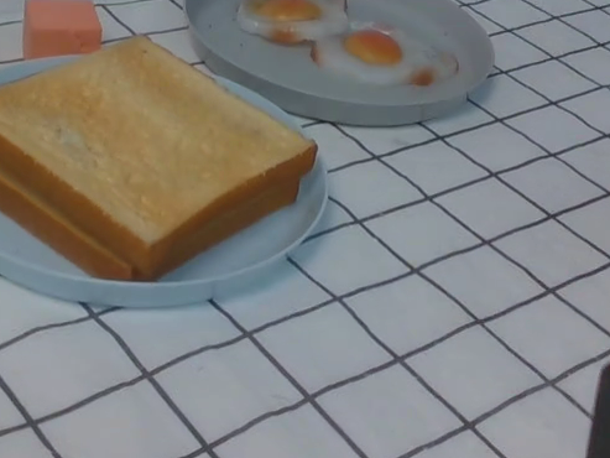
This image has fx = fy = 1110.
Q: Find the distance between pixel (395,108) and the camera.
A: Approximately 608 mm.
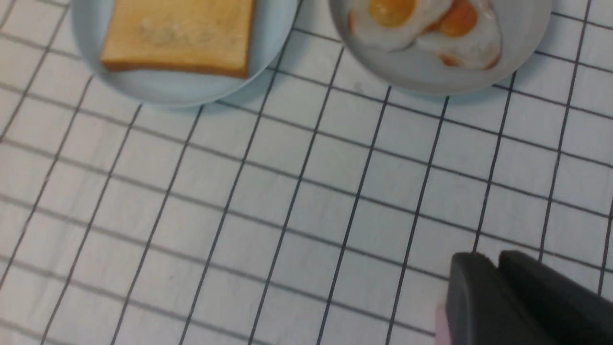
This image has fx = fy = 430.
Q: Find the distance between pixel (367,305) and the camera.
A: Approximately 328 mm.
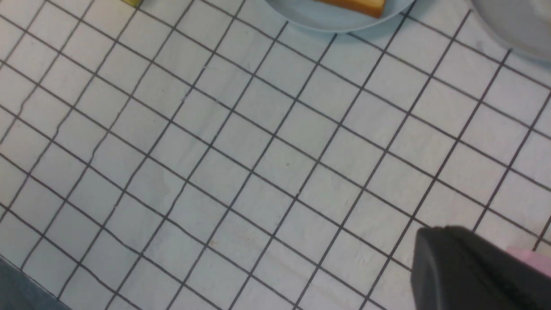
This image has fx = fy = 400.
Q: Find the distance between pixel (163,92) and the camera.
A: Approximately 408 mm.
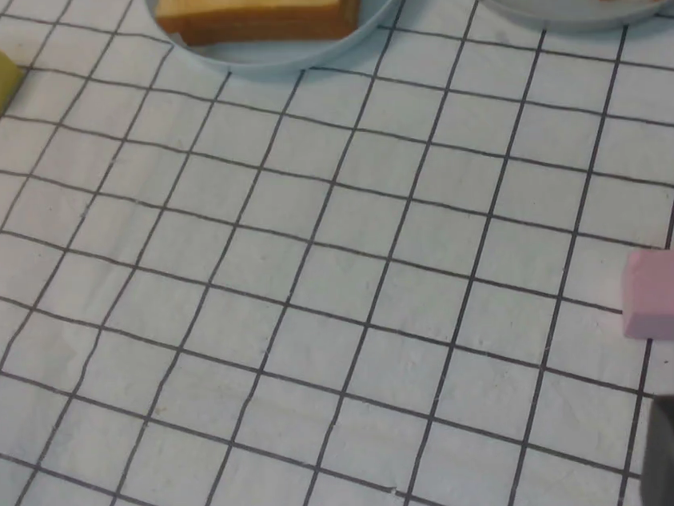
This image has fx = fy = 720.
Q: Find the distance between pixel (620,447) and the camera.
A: Approximately 338 mm.
